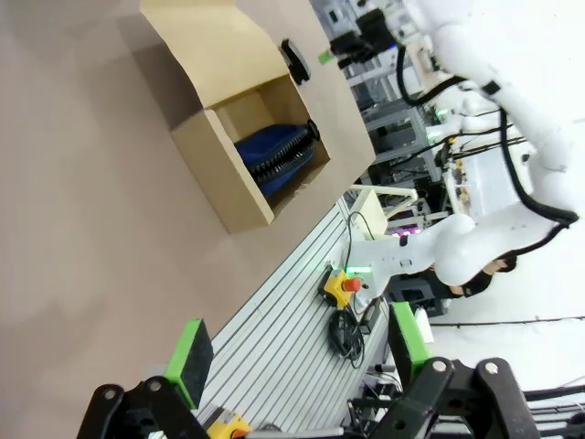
Query: From this vantage point, how far off is point <416, 355>, in meters? A rough figure will do.
Result: 0.11
Query: From this vantage point, how far off is point <159, 395>, in meters? A rough figure will do.
Result: 0.09
Query: From this vantage point, how far off is point <54, 176>, in meters? A rough figure will do.
Result: 0.30
Query: From this vantage point, how far off is point <361, 412>, in meters? A rough figure will do.
Result: 0.94
Query: From this vantage point, how far off is point <76, 383>, in meters? A rough figure will do.
Result: 0.28
Query: From this vantage point, how far off is point <213, 410>, in meters? A rough figure will do.
Result: 0.57
